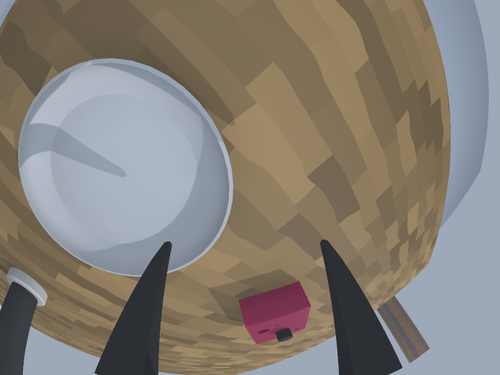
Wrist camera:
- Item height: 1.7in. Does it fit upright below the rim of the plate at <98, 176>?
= no
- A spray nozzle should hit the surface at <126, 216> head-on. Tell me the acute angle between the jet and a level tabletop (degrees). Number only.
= 90
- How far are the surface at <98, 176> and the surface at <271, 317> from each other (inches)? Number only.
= 10.2
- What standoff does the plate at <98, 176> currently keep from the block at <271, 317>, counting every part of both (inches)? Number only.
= 5.4
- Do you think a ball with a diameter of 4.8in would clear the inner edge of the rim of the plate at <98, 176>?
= yes
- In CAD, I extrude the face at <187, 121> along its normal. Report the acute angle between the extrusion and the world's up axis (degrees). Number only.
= 30
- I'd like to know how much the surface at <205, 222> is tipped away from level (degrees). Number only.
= 38
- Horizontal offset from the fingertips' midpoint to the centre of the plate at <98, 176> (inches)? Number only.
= 4.0
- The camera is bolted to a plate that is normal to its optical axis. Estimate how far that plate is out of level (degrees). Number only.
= 33
